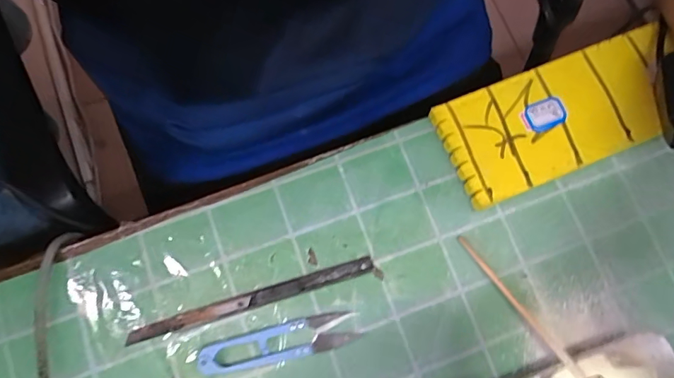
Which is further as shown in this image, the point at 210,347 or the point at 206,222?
the point at 206,222

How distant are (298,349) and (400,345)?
6.7 centimetres

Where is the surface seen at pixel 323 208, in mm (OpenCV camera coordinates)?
(-9, 14, 318)

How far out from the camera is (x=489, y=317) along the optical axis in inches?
11.55

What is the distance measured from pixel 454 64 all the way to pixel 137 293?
0.327 m

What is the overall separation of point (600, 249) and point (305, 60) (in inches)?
10.48

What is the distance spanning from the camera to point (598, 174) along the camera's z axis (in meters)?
0.308

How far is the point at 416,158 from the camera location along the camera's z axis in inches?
12.80

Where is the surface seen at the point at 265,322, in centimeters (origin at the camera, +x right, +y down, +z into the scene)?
(-4.6, 8.9, 29.8)

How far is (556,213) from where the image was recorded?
30.7cm

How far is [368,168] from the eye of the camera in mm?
324

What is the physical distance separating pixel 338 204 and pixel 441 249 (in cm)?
7.9

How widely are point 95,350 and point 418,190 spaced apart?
23.7cm

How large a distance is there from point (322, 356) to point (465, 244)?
0.401ft

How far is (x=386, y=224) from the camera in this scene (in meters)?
0.314

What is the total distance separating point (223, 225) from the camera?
317 millimetres

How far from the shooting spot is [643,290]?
0.293 meters

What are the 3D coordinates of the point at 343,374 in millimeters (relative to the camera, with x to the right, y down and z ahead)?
(5, 121, 288)

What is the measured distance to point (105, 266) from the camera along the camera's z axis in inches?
12.31
